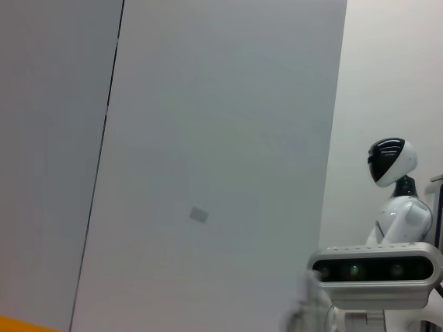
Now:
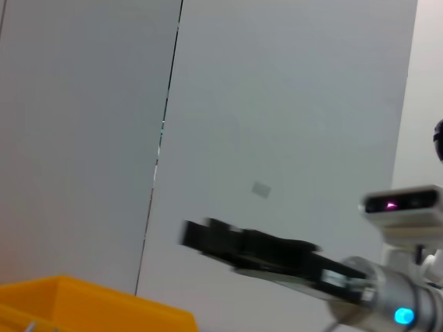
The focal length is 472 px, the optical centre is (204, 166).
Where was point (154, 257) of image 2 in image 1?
[90, 287]
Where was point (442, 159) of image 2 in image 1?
[376, 180]
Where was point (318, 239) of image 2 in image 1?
[254, 263]
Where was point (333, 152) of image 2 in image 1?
[267, 177]
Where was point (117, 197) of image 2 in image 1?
[49, 225]
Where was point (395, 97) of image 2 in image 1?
[324, 124]
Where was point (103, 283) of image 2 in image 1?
[34, 316]
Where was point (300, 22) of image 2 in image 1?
[234, 51]
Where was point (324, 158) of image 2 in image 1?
[259, 183]
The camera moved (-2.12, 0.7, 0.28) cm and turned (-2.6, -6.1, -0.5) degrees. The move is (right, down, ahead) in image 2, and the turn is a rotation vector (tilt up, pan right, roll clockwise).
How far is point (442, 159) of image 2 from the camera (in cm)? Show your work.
Same point in image 1: (376, 180)
Lens distortion: small
Without the rotation = (376, 180) rotated by (2.6, 6.1, 0.5) degrees = (435, 161)
Parallax in x = 435 − 442 = -7 px, too small to triangulate
Depth ≈ 197.4 cm
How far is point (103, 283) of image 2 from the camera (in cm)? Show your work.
Same point in image 1: (34, 316)
Lens distortion: small
Without the rotation = (34, 316) rotated by (2.6, 6.1, 0.5) degrees = (90, 287)
Parallax in x = 90 − 103 = -13 px
Pixels from centre = 90 − 204 = -114 px
Depth = (focal length × move right − pixels from centre × move ahead) / parallax = (472 × (-2.12) − (-114) × 0.28) / (-13) = (-1000.64 − (-31.92)) / (-13) = -968.72 / (-13) = 74.5 cm
